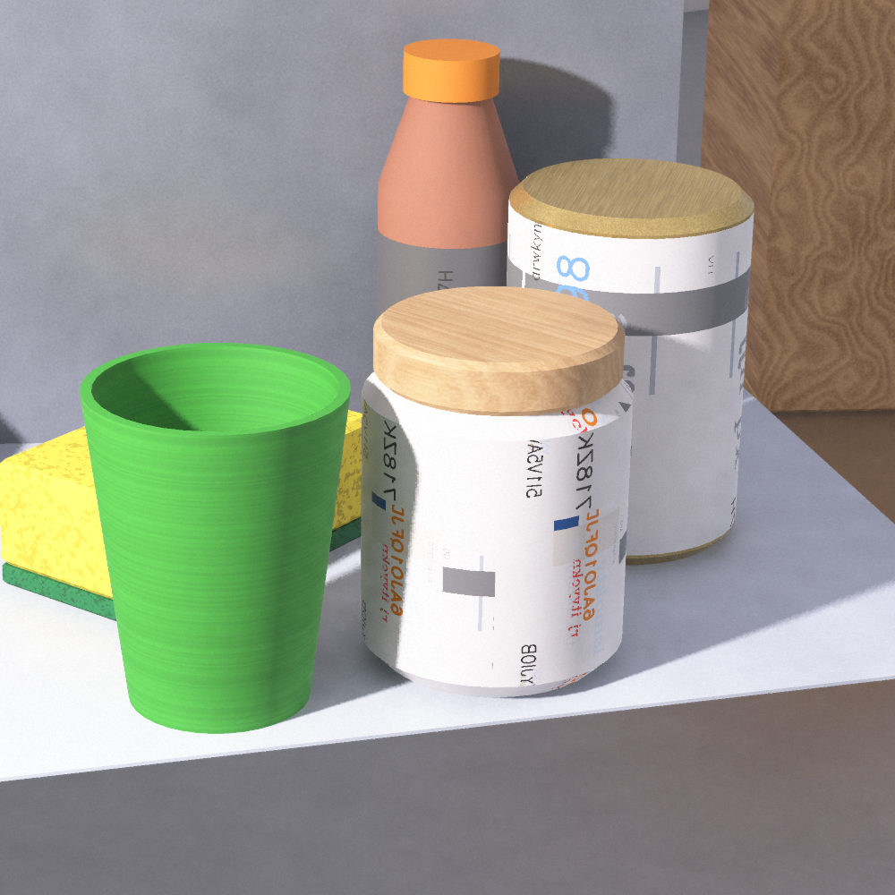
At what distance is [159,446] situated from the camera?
2.282ft

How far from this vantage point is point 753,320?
3.271 metres

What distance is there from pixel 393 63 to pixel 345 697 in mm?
236

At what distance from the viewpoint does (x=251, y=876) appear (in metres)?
2.242

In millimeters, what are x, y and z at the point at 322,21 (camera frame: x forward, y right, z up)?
(886, -40, 137)

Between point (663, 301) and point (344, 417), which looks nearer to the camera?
point (344, 417)

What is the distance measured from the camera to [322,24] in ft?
2.907

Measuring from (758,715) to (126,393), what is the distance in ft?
6.037

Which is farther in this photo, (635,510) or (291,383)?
(635,510)

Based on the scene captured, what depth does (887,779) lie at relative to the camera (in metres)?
2.418

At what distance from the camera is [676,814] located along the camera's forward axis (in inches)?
92.63

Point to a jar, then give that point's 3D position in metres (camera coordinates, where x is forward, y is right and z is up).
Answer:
(495, 490), at (0.729, 0.013, -0.011)

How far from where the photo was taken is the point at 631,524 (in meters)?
0.834

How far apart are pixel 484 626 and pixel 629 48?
9.47 inches

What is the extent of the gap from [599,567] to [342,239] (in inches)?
8.09

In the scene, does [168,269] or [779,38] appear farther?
[779,38]

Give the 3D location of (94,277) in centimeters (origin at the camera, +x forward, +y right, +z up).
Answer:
(91.0, -11.6, 5.6)

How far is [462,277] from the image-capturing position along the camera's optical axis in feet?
2.825
